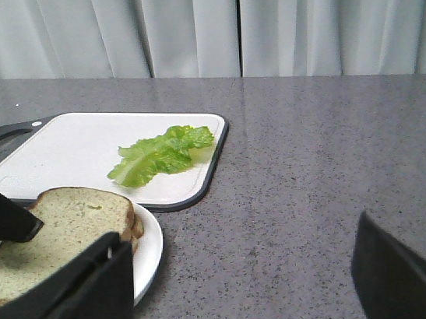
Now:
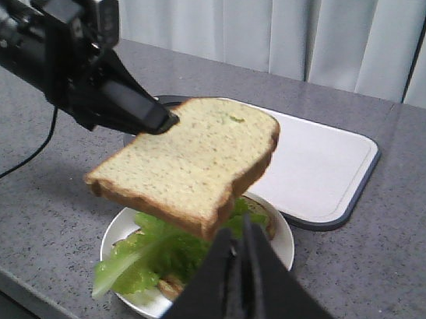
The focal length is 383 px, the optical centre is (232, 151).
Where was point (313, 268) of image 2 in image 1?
[181, 244]
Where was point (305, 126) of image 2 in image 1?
[157, 119]
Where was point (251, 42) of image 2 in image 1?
[86, 51]
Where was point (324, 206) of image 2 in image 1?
[183, 186]
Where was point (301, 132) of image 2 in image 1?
[154, 125]
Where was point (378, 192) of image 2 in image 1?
[230, 159]
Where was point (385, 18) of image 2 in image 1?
[203, 3]
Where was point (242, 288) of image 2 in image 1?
on the gripper
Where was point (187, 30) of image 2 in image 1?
[13, 54]
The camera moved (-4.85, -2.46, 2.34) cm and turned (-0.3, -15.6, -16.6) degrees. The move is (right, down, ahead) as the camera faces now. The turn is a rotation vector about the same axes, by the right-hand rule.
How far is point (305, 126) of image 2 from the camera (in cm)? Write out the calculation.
Match in image 1: (157, 119)
Lens distortion: small
With the camera's turn undone = (157, 119) rotated by (0.3, 15.6, 16.6) degrees = (273, 113)
Disparity in x = 273 - 305 = -32 px
Pixels from centre = 273 - 232 = 41 px
Depth = (focal length * move right - pixels from centre * move ahead) / disparity = (383 * (-4.85) - 41 * 2.34) / (-32) = (-1857.55 - 95.94) / (-32) = -1953.49 / (-32) = 61.0 cm
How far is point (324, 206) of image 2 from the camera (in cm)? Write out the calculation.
Match in image 1: (183, 186)
Lens distortion: small
With the camera's turn undone = (183, 186) rotated by (0.3, 15.6, 16.6) degrees = (279, 184)
Disparity in x = 279 - 324 = -45 px
Pixels from centre = 279 - 232 = 47 px
Depth = (focal length * move right - pixels from centre * move ahead) / disparity = (383 * (-4.85) - 47 * 2.34) / (-45) = (-1857.55 - 109.98) / (-45) = -1967.53 / (-45) = 43.7 cm
